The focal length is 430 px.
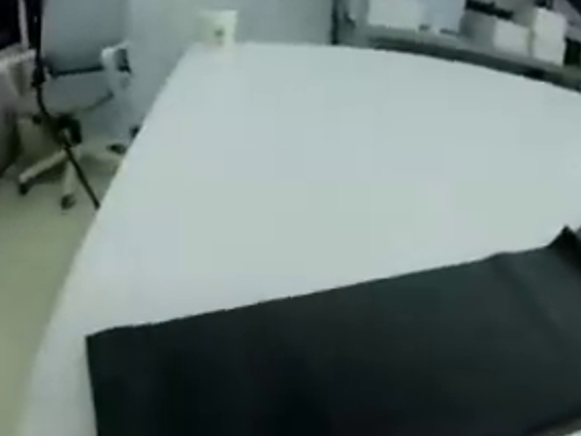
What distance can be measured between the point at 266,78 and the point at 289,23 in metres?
2.03

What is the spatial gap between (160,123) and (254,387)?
33.0 centimetres

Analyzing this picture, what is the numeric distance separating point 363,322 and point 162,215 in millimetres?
150

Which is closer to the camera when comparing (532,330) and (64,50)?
(532,330)

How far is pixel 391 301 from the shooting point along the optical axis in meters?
0.22

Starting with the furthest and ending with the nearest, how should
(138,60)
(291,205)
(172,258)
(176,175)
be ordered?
1. (138,60)
2. (176,175)
3. (291,205)
4. (172,258)

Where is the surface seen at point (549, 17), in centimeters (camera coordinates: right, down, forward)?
(147.3, -119.4, 197.9)

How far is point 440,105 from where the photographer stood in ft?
1.89

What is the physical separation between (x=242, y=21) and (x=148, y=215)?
2383mm

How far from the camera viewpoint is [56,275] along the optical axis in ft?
4.41

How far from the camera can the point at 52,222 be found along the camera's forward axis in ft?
5.29

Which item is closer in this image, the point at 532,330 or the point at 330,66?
the point at 532,330

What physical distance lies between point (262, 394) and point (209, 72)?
0.56 m

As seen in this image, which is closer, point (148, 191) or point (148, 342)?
point (148, 342)

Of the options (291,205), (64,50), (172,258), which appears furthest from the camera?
(64,50)

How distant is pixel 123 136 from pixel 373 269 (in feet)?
7.22

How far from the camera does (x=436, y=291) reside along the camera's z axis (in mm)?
228

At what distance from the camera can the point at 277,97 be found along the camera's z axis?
0.52m

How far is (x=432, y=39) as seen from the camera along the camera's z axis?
1967 mm

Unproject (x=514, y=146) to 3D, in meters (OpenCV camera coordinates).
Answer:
(0.267, -0.092, 0.468)

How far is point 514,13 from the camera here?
245.2 centimetres

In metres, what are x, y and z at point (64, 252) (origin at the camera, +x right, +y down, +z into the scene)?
(-0.835, 0.110, 1.455)

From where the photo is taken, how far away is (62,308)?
0.652 feet
